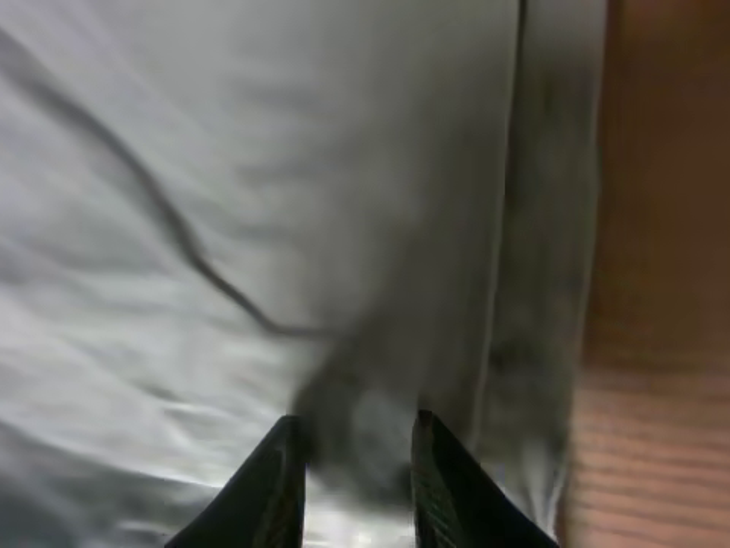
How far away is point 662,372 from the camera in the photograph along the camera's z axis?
10.4 centimetres

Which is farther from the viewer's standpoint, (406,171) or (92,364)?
(92,364)

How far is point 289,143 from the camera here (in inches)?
4.08

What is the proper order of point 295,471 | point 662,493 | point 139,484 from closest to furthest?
point 295,471, point 662,493, point 139,484

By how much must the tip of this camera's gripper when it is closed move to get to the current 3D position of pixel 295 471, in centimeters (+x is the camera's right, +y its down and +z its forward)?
(-1.0, 0.1, -0.7)

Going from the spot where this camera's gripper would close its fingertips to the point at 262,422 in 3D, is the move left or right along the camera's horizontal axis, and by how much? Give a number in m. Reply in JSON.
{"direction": "left", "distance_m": 0.023}

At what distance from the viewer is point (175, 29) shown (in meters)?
0.102

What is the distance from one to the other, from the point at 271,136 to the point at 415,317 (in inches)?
1.95

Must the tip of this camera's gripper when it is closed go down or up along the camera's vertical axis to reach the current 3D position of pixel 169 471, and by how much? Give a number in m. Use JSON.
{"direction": "down", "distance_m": 0.018}

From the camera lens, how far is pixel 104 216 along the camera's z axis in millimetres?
114

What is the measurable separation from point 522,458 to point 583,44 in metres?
0.089

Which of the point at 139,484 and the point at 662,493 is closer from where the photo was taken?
the point at 662,493

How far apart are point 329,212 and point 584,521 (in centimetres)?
9.3

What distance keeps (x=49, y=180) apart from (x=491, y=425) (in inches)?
4.64

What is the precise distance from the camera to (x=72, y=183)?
113 millimetres

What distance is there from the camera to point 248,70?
10.1cm

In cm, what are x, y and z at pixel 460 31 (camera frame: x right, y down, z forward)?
(1.8, -4.6, 9.4)

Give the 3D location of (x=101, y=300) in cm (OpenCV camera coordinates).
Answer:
(-6.5, 0.7, 12.0)

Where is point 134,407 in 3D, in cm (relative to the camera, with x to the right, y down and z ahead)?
(-6.0, 3.4, 12.6)

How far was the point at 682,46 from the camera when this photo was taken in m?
0.090

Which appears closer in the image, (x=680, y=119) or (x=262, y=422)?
(x=680, y=119)

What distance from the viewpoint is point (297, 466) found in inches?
3.53

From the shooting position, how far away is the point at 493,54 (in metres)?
0.094

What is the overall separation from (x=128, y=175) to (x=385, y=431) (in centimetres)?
8.3

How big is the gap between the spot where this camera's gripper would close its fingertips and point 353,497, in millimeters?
31

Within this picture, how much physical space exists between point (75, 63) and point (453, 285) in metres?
0.096

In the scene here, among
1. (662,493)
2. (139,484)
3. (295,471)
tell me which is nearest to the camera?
(295,471)
